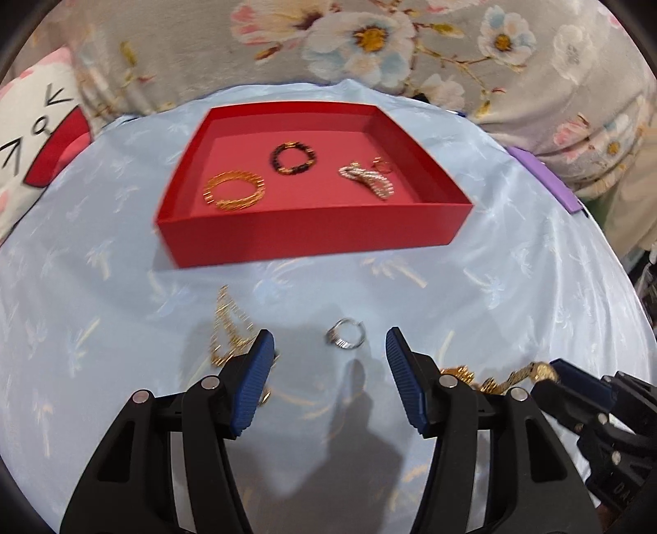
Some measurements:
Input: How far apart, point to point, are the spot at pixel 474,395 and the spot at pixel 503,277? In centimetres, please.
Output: about 19.0 centimetres
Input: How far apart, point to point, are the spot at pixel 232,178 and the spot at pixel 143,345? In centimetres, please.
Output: about 18.3 centimetres
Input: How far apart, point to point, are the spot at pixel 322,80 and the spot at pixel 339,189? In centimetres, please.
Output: about 35.0 centimetres
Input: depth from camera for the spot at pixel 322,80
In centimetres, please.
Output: about 41.8 centimetres
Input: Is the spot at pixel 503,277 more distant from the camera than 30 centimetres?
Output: no
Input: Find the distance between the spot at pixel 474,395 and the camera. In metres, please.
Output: about 0.064 metres
